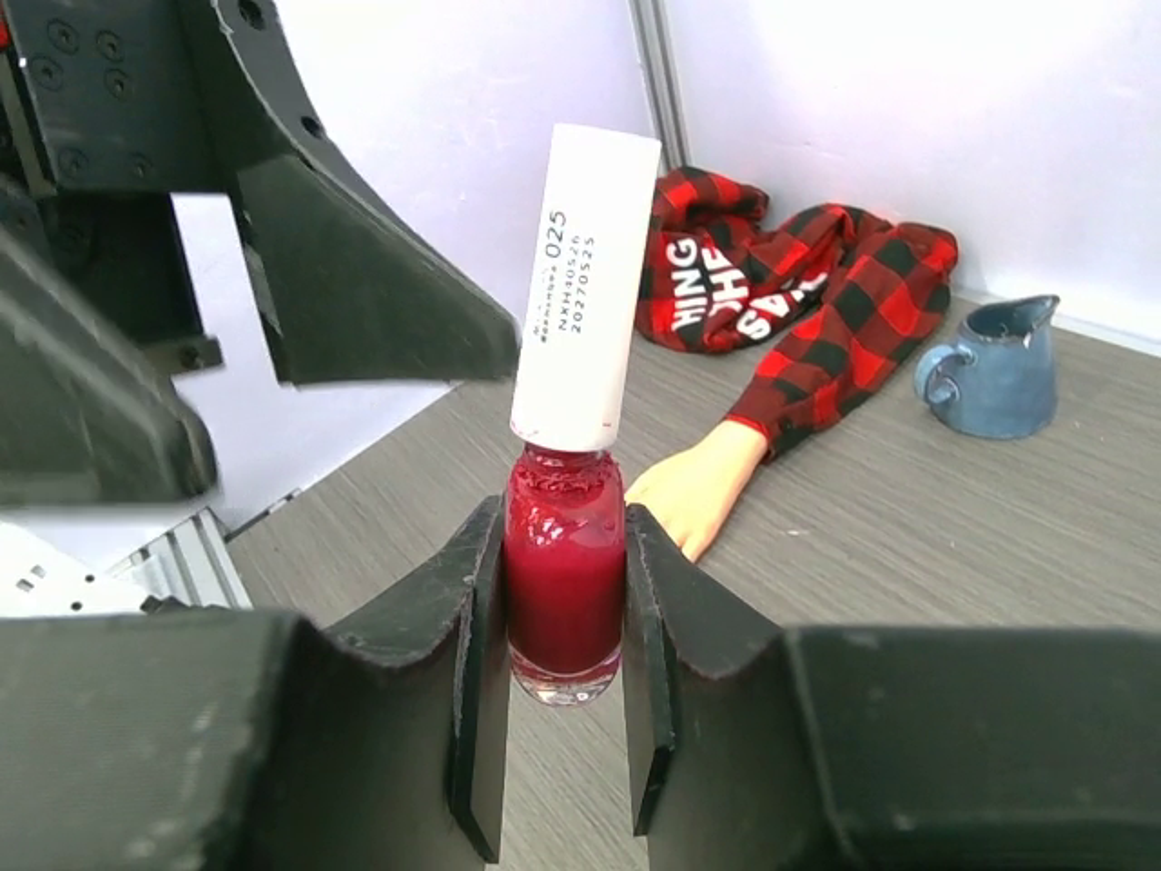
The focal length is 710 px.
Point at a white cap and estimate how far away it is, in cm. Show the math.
Location: (603, 171)
Endpoints: (560, 448), (608, 131)
Size in the image = √((608 - 560)² + (448 - 131)²) = 321 px
Physical size ≈ 4.3 cm
Distance = focal length · physical size / size in the image = 710 · 4.3 / 321 = 9.5 cm
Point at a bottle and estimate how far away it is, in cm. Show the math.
Location: (566, 489)
Endpoints: (552, 705), (598, 129)
Size in the image = √((598 - 552)² + (705 - 129)²) = 578 px
Physical size ≈ 9.1 cm
Distance = focal length · physical size / size in the image = 710 · 9.1 / 578 = 11.2 cm
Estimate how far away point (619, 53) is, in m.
0.843
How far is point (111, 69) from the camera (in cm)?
15.6
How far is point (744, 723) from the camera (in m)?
0.046
